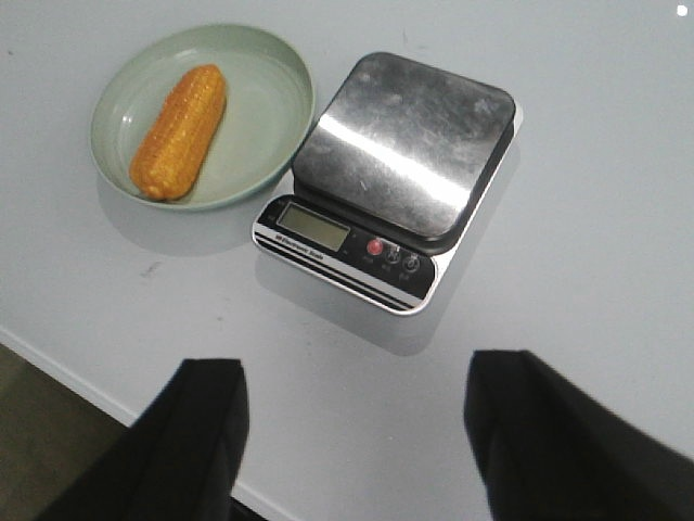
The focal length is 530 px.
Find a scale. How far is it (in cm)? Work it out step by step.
Location: (392, 173)
Endpoints: (309, 133), (473, 215)
Apparent span = sqrt((473 - 309)^2 + (215 - 133)^2) = 183 px
Real span: about 14.2 cm
Distance from the camera = focal length * real span / apparent span = 530 * 14.2 / 183 = 41.1 cm
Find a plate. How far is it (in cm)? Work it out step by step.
Location: (266, 122)
Endpoints: (100, 170), (306, 67)
Apparent span = sqrt((306 - 100)^2 + (170 - 67)^2) = 230 px
Real span: about 19.5 cm
Distance from the camera = focal length * real span / apparent span = 530 * 19.5 / 230 = 44.9 cm
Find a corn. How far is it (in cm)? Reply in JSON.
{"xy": [169, 156], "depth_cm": 41.8}
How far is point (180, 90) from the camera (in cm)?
45.2
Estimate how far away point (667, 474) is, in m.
0.072
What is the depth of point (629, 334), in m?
0.362
